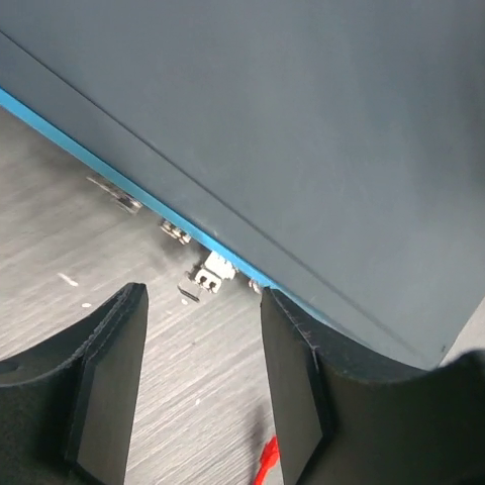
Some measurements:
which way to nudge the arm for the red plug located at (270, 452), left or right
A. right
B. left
A
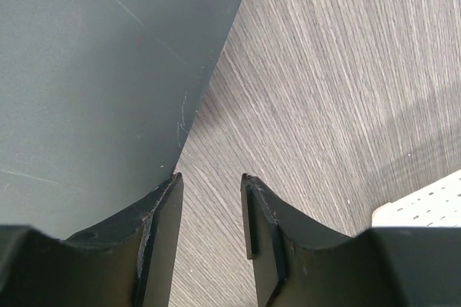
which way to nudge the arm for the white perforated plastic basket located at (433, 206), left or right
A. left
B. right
B
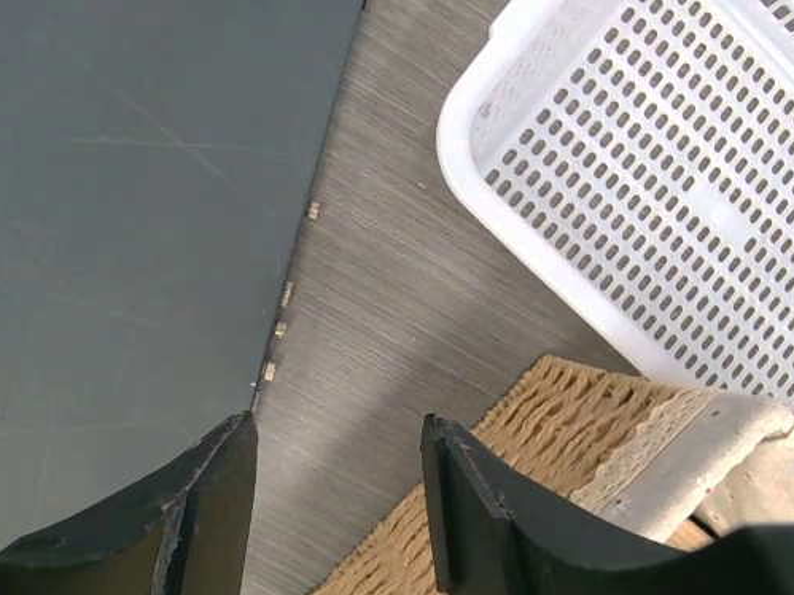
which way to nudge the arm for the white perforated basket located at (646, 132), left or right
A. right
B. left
A
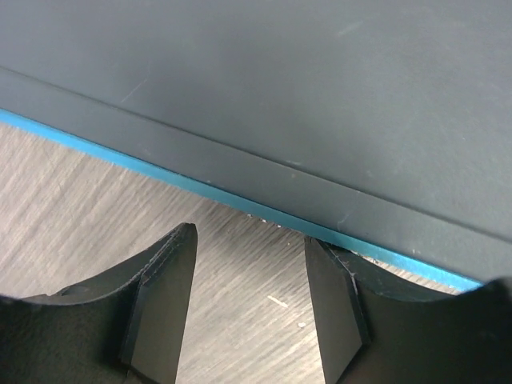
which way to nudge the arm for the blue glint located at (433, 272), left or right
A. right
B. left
A
